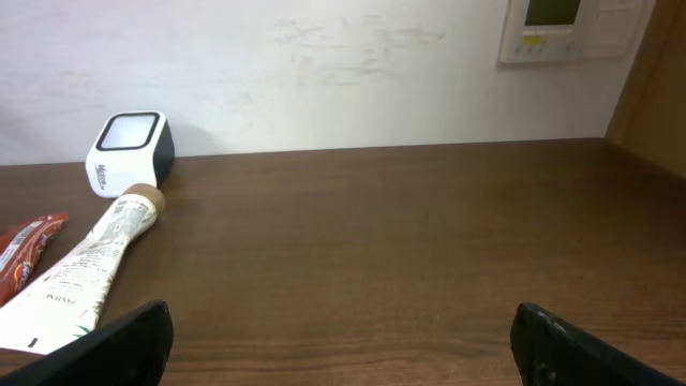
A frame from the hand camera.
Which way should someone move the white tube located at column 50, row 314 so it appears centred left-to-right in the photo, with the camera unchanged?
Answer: right
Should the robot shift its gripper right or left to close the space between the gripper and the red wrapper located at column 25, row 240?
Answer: left
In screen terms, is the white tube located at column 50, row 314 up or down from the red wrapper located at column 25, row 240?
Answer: down
